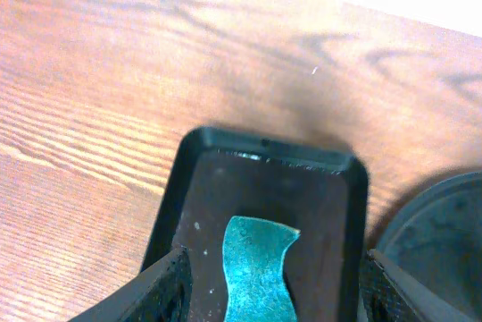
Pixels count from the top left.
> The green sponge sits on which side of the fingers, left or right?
Left
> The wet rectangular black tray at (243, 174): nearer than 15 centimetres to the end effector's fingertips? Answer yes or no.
No
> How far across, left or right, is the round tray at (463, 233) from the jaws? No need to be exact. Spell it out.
Right by twenty centimetres
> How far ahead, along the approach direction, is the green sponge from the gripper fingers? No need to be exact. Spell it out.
Thirteen centimetres
